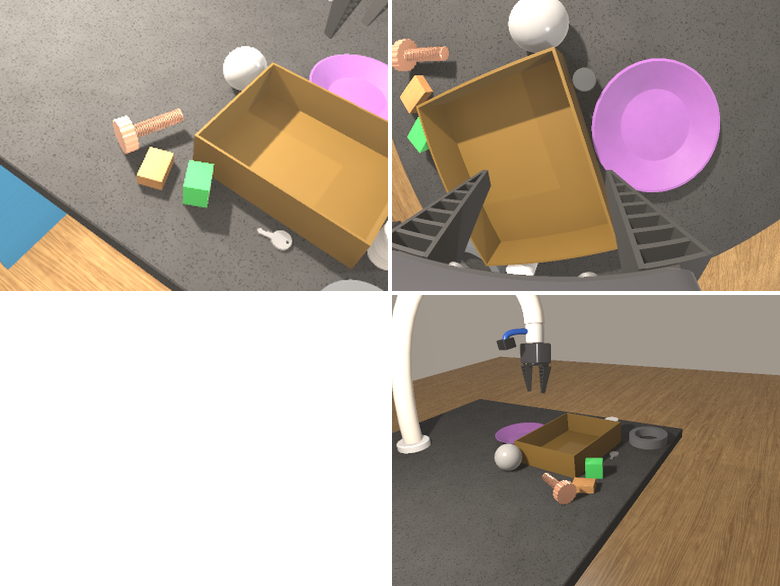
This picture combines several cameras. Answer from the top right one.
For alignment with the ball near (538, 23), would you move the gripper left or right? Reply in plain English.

Left, no doubt.

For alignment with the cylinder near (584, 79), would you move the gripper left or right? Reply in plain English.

Right, no doubt.

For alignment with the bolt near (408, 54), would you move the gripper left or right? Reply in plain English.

Left, no doubt.

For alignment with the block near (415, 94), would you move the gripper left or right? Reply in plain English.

Left, no doubt.

